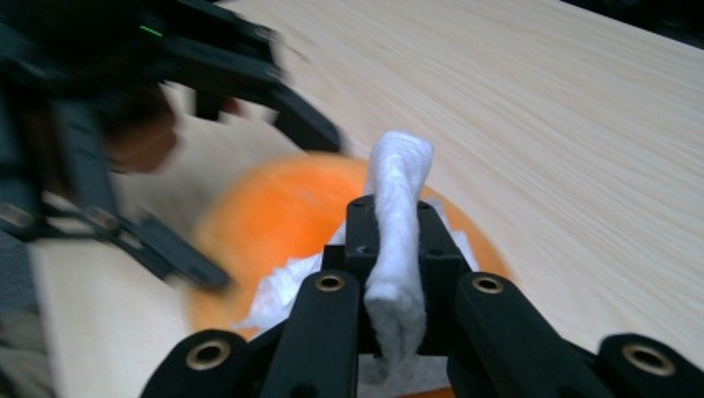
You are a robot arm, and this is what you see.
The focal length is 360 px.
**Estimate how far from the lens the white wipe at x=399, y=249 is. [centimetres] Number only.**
7.5

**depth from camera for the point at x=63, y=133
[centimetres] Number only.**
12.1

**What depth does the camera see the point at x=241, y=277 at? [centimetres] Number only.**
10.7

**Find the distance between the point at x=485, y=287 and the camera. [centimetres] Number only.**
6.7

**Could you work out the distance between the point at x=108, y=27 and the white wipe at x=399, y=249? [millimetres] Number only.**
142

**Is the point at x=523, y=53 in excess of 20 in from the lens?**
nope

